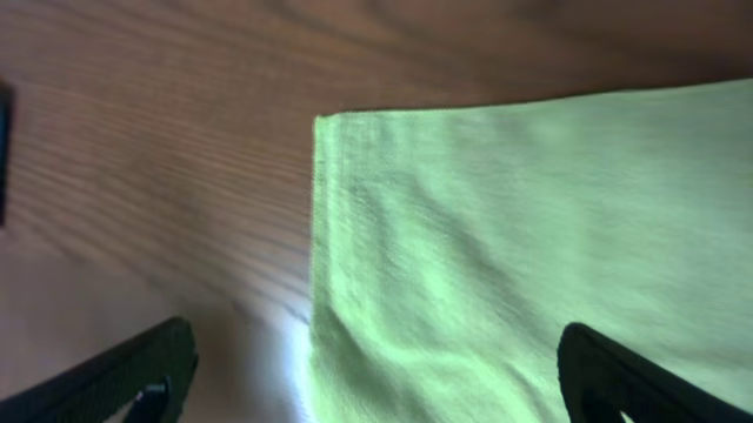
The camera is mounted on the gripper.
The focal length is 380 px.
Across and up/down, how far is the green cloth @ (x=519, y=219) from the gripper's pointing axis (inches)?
right 3.5 and down 1.2
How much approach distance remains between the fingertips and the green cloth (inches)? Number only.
5.5
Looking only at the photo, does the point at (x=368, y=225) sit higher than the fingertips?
yes
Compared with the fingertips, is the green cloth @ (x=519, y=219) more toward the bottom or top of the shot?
top
